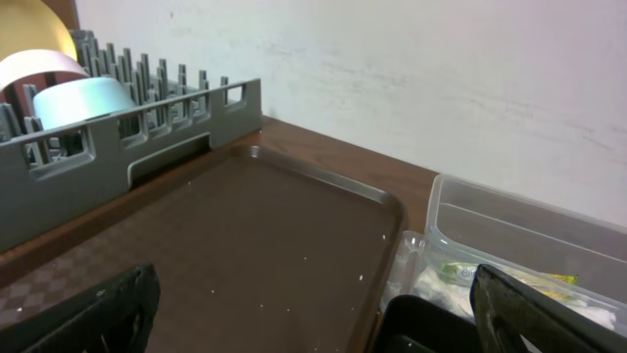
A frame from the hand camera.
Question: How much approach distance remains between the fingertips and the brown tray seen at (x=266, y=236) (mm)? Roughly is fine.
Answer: About 227 millimetres.

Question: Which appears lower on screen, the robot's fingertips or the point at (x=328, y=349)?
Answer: In the shot, the point at (x=328, y=349) appears lower than the robot's fingertips.

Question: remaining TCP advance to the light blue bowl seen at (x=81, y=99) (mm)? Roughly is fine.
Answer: Around 299 millimetres to go.

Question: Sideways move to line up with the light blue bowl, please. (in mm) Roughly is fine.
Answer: Approximately 271 millimetres left.

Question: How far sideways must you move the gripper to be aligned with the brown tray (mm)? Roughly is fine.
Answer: Roughly 51 millimetres left.

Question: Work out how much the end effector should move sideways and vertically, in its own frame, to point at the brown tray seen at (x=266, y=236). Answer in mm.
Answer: It's 51 millimetres left and 143 millimetres down in the gripper's frame.

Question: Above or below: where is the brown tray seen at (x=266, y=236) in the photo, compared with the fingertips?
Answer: The brown tray seen at (x=266, y=236) appears above the fingertips in the photo.

